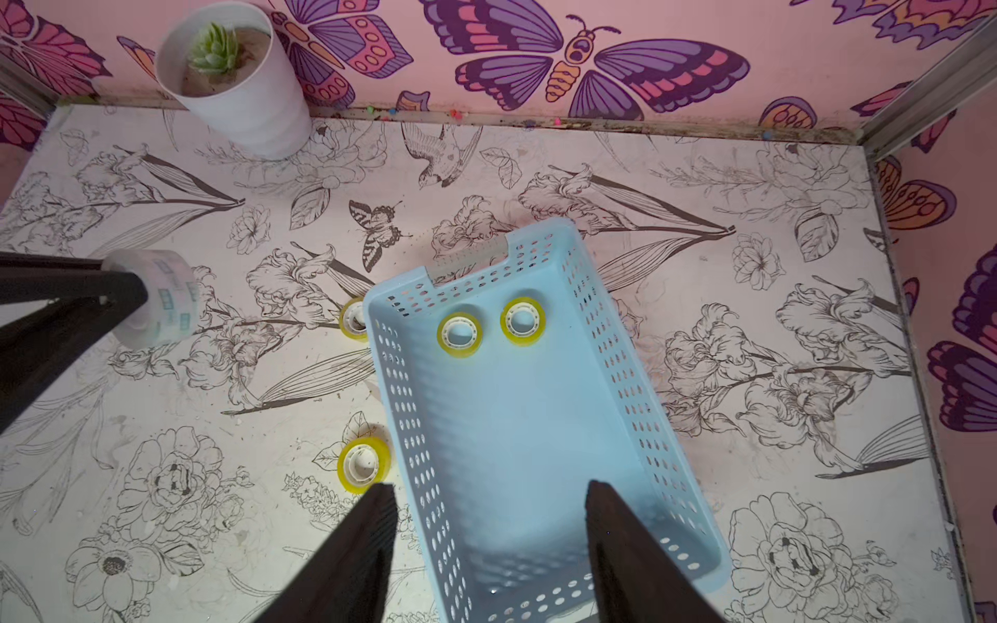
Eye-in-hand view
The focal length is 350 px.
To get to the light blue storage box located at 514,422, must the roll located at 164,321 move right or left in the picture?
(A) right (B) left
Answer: (A)
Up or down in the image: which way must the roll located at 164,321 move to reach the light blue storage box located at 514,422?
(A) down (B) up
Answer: (A)
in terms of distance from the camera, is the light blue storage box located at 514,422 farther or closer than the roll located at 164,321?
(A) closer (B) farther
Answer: (B)
